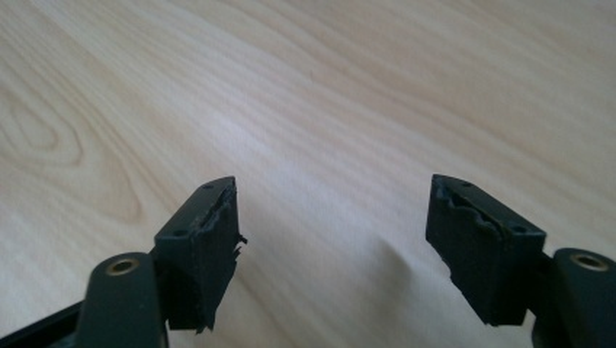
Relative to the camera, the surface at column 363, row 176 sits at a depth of 13.3 centimeters.
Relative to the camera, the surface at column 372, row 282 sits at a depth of 11.1 centimeters.
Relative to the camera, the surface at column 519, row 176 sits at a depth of 13.9 centimeters.
